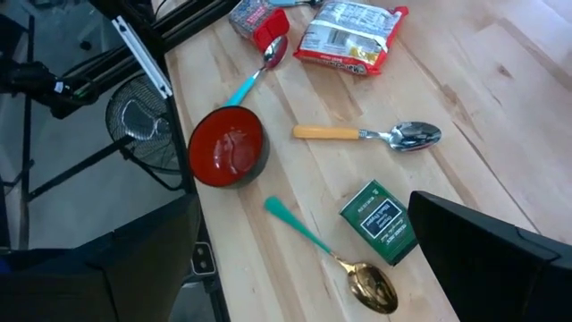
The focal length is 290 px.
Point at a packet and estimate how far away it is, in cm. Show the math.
Position in the image: (349, 37)
Opposite edges: (311, 22), (391, 42)
Size in the image = √((391 − 311)² + (42 − 22)²) = 82 px
Actual size ≈ 11.8 cm
Depth = focal length × actual size / size in the image = 290 × 11.8 / 82 = 41.7 cm
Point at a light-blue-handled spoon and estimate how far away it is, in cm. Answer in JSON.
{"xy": [274, 53], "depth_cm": 46.9}
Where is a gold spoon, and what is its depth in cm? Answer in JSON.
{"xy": [372, 289], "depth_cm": 30.6}
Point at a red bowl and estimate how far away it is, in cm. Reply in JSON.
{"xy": [229, 148], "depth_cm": 41.4}
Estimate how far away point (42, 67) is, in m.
0.569
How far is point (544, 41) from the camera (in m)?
0.353
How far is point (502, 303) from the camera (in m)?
0.068
